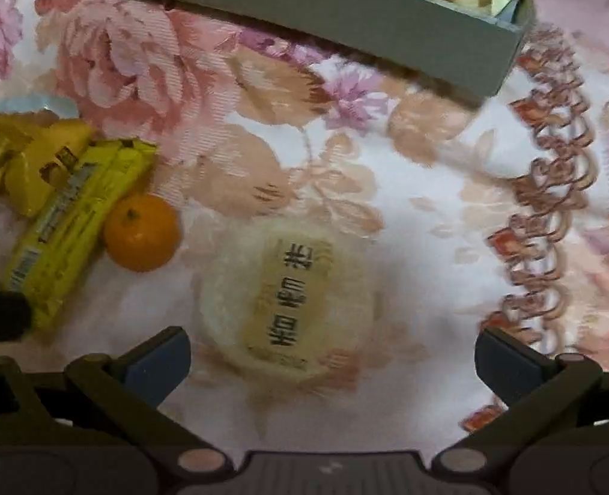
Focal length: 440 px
**Can you measure the orange at [142, 232] to the round cake at [289, 301]? [mm] Answer in JSON.**
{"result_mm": 74}

**Which one is deeper in the image, the spot at pixel [477, 171] or the round cake at [289, 301]? Answer in JSON.**
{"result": "spot at pixel [477, 171]"}

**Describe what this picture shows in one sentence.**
A gripper hovers over a floral tablecloth holding a round pale packaged item, a small orange fruit, some yellow packets and part of a box.

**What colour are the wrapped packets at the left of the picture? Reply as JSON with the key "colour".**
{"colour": "yellow"}

**At what distance from the camera does the orange at [142, 232] appear? [mm] Answer in JSON.**
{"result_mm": 192}

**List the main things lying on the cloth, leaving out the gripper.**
small orange fruit, yellow wrapped packets, round pale packaged item, box

